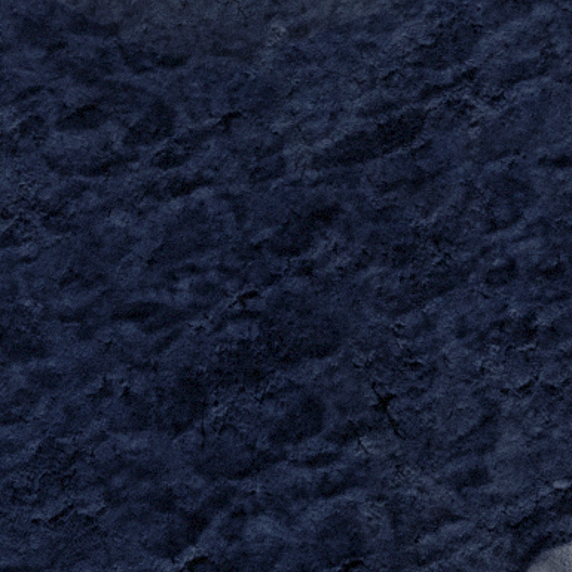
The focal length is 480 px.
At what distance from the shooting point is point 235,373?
1.93 m

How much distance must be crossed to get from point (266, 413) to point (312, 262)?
646 millimetres

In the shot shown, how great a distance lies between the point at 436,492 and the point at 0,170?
7.17 ft

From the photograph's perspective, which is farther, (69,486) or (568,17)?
(568,17)

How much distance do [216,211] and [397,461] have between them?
1.26 metres

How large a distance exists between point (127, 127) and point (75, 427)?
1.25 meters

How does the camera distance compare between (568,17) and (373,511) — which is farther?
(568,17)

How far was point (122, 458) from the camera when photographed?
1.87 meters

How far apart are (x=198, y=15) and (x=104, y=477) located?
196 centimetres

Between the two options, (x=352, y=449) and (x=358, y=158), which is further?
(x=358, y=158)

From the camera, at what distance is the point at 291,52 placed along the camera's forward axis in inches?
86.9

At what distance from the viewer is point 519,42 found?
2078 mm

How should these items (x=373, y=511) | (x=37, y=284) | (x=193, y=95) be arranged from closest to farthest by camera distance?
1. (x=373, y=511)
2. (x=37, y=284)
3. (x=193, y=95)

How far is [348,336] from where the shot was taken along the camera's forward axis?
190 cm

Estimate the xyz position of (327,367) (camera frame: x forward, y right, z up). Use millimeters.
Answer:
(1885, 174, -338)

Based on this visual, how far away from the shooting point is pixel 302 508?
1773 millimetres

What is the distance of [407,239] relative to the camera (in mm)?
1955

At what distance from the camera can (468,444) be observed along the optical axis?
5.69ft

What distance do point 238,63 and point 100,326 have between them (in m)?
1.25

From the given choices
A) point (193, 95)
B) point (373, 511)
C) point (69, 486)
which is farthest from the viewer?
point (193, 95)

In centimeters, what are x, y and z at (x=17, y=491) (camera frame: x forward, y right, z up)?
(185, -102, -80)

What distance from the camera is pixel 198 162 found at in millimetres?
2148

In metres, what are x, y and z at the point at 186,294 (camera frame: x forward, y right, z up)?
(2.02, -0.39, -0.05)
